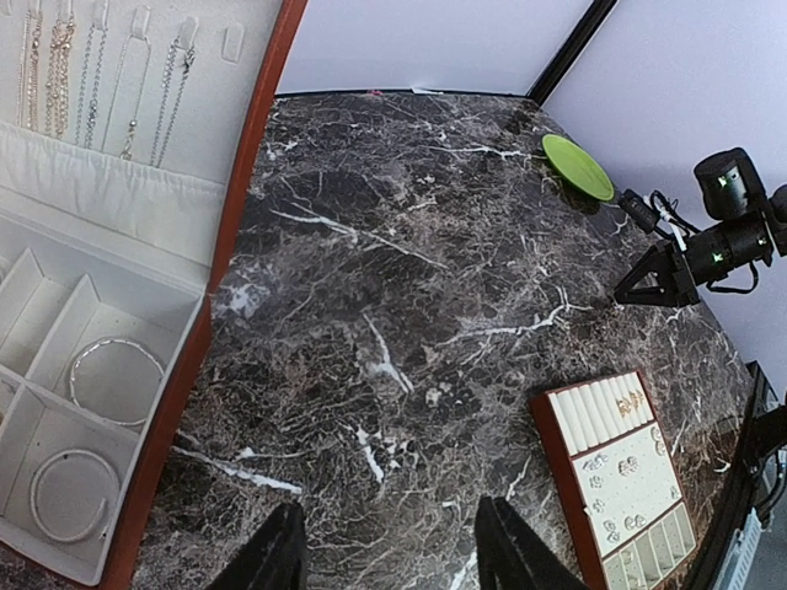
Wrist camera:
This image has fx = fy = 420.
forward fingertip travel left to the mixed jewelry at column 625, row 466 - 16.4 cm
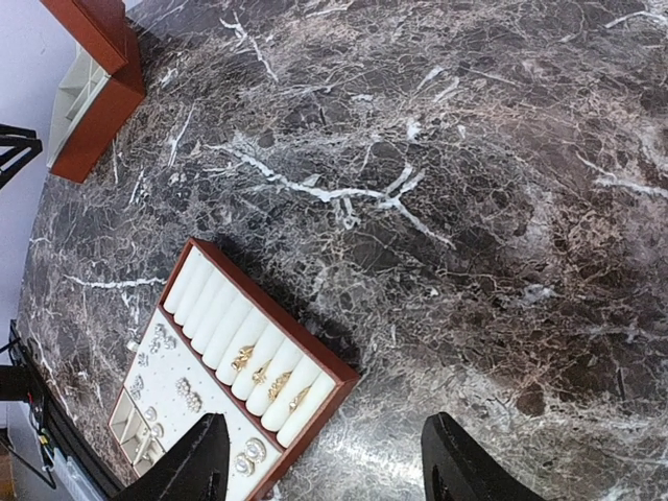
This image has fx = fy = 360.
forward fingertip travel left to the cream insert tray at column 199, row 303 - 13.5 cm
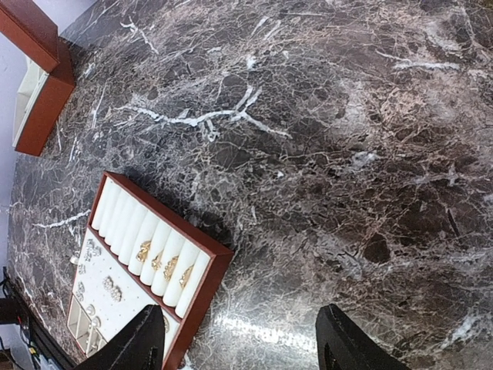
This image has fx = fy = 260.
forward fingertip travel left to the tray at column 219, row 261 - 7.0 cm
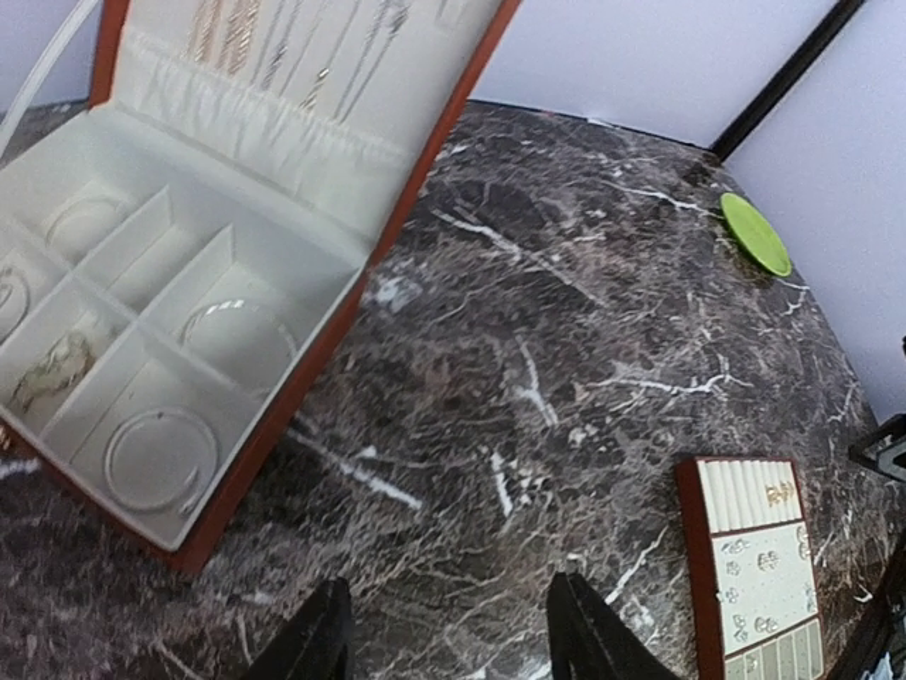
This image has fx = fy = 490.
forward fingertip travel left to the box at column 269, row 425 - 11.3 cm
